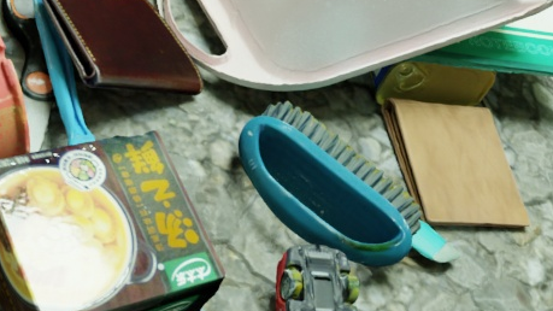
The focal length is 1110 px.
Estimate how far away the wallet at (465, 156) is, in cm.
87.4
